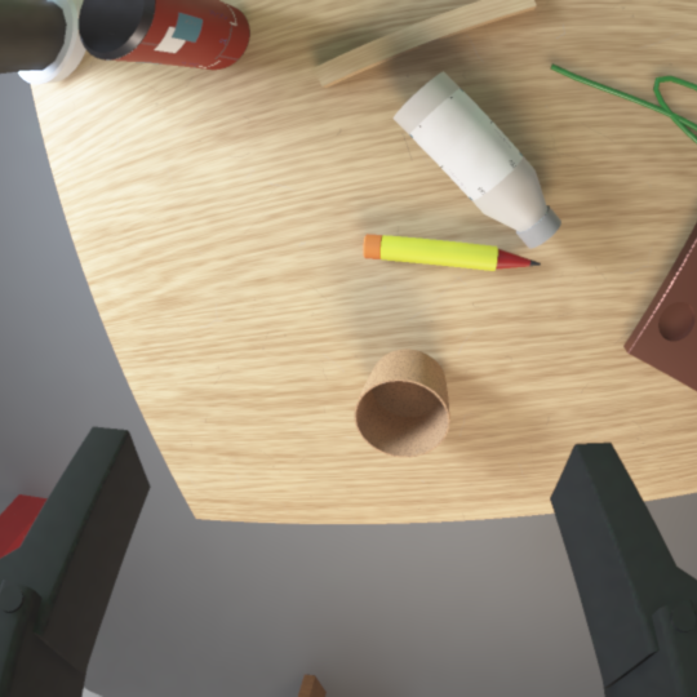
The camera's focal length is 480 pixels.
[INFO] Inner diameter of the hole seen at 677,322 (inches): 1.3 in
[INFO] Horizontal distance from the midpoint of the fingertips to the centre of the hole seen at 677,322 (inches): 8.5 in
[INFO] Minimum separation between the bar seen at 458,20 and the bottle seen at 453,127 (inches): 1.0 in
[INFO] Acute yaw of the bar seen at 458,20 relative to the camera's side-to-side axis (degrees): 24°
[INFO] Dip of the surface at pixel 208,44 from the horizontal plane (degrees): 90°
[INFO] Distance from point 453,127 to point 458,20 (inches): 3.3 in
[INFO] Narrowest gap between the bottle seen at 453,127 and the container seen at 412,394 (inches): 4.6 in
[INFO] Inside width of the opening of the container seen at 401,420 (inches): 2.7 in
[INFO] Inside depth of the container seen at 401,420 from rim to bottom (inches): 1.9 in
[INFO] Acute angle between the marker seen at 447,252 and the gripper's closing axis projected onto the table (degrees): 0°
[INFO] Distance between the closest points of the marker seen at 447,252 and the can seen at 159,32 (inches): 6.5 in
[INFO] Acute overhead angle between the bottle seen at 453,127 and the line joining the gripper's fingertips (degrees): 42°
